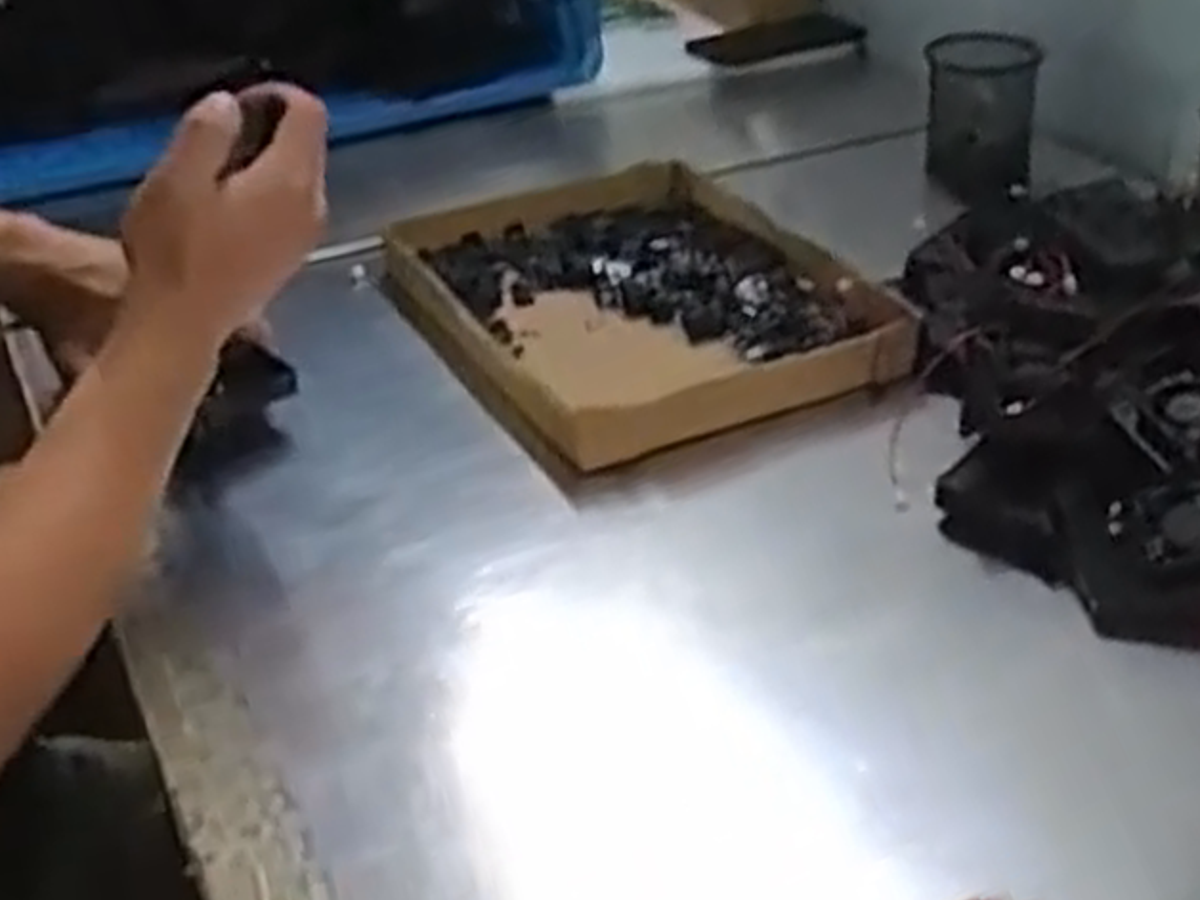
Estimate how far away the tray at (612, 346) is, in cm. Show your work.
Edges: (381, 248), (915, 356)
Actual size ≈ 34.4 cm
Size in pixels = sqrt((915 - 381)^2 + (356 - 248)^2) = 545 px
Focal length ≈ 1470 px
Depth = focal length * actual size / size in pixels = 1470 * 34.4 / 545 = 92.8 cm
